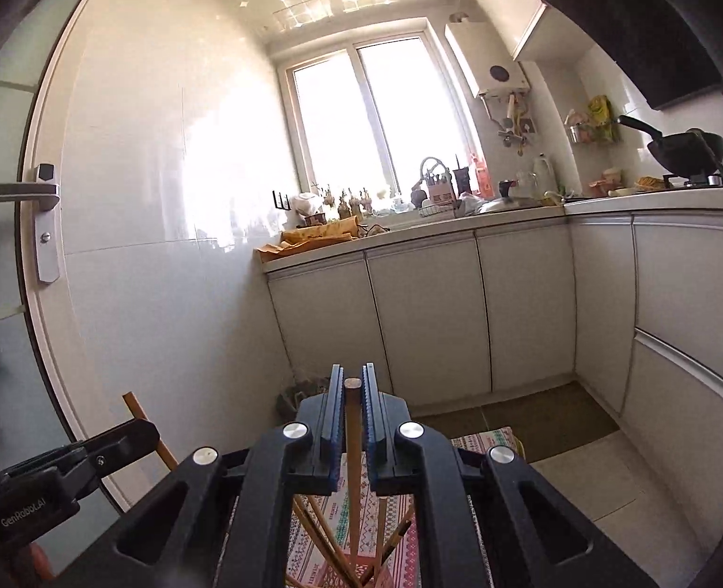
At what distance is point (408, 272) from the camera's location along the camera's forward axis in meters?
1.015

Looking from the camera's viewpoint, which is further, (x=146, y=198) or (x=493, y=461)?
(x=146, y=198)

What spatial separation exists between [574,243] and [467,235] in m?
0.441

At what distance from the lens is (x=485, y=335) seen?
1.014m

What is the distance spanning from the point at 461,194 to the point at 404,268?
2.200ft

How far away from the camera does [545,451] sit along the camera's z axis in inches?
28.73

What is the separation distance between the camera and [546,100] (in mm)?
1027

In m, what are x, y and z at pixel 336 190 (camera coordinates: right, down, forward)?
(-0.139, -0.601, 1.612)

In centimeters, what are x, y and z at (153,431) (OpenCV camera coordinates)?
(-10.9, 7.1, 11.1)

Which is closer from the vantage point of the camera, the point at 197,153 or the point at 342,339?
the point at 197,153

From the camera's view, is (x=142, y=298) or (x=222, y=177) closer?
(x=142, y=298)

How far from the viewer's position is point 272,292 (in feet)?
3.636

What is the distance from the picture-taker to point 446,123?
1483 millimetres

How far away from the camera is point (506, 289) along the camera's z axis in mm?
970

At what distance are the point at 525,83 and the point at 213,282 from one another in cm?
177.9

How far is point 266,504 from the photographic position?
49 millimetres

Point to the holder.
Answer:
(330, 585)

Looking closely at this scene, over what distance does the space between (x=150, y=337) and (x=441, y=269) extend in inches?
35.65
